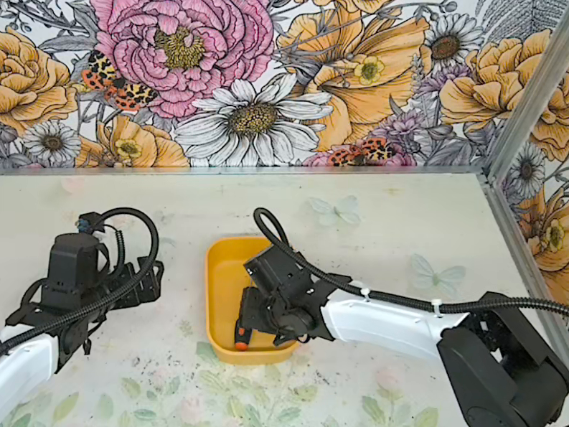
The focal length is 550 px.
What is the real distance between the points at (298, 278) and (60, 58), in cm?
64.6
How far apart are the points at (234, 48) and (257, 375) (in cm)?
60.5
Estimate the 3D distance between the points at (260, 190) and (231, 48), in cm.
32.4
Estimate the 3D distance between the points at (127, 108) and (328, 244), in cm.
50.6
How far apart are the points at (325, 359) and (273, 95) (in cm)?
53.7
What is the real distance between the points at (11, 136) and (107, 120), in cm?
22.2
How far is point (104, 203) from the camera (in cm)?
118.2
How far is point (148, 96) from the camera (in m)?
1.129
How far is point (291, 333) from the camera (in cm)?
86.8
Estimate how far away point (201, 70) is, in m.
1.082
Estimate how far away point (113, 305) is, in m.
0.778
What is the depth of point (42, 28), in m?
1.012
